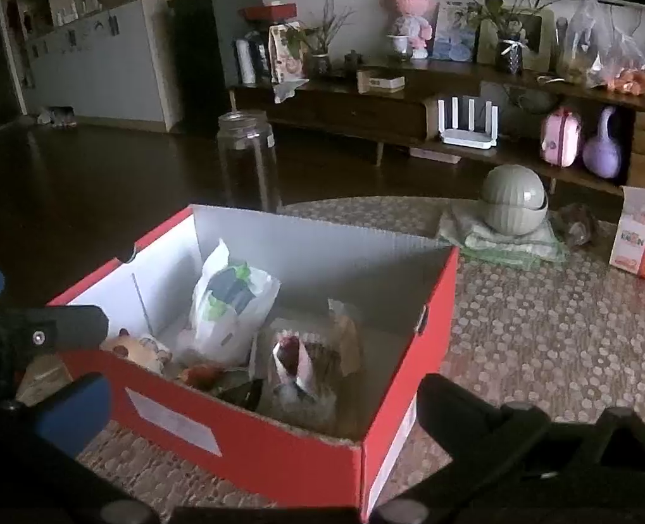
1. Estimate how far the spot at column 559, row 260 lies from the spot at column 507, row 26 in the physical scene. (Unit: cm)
Around 155 centimeters, point to point.
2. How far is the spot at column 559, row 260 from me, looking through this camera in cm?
Maybe 53 centimeters.
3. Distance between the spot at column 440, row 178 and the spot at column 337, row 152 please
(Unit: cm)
roughly 58 centimeters
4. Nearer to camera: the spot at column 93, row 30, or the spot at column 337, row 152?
Closer: the spot at column 337, row 152
